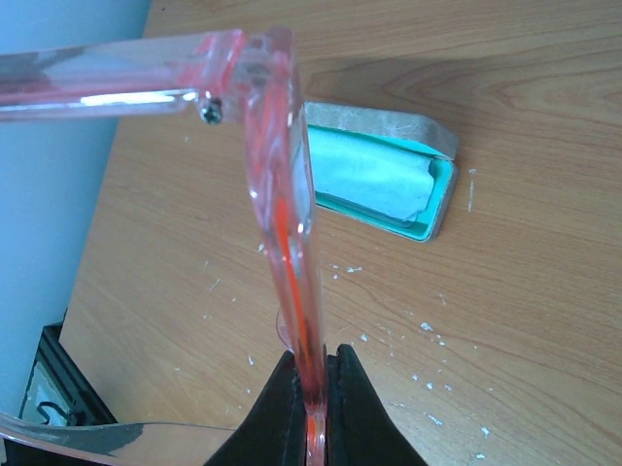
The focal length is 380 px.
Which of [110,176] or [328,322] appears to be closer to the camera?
[328,322]

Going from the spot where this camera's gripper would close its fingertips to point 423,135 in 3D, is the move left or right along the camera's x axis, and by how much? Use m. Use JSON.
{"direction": "right", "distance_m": 0.067}

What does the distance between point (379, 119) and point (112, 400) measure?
0.560 m

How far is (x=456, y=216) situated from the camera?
0.290 m

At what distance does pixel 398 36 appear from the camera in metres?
0.340

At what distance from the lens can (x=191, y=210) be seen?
494 millimetres

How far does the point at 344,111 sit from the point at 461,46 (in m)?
0.125

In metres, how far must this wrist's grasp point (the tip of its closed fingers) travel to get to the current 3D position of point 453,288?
0.216

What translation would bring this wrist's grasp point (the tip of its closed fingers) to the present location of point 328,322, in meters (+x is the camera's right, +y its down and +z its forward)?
(0.014, 0.051, 0.251)

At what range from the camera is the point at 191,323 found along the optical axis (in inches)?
18.30

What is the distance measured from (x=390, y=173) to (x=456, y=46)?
4.55 inches

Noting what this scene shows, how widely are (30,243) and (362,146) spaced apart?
25.76 inches

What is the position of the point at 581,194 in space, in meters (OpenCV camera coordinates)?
(0.175, -0.024, 0.242)

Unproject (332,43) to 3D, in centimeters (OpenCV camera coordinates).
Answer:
(2.3, -19.3, 38.7)

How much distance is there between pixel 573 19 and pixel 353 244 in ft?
0.747

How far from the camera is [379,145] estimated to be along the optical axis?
1.022ft

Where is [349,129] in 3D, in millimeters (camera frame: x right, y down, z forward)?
(27, -70, 262)

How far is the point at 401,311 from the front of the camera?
1.003 feet

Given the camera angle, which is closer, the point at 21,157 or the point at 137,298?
the point at 137,298

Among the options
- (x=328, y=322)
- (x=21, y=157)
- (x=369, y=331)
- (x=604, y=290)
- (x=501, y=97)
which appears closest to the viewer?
(x=604, y=290)

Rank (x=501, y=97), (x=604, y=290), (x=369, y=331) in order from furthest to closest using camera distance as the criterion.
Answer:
(x=369, y=331)
(x=501, y=97)
(x=604, y=290)

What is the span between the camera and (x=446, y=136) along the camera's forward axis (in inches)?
9.97

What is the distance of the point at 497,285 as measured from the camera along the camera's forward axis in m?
0.266

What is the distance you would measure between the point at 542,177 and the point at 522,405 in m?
0.153

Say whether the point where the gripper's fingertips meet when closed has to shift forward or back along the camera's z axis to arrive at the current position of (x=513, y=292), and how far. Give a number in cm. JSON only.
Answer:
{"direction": "forward", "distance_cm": 16.3}

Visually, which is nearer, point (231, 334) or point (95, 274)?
point (231, 334)

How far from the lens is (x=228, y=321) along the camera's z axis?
16.76 inches
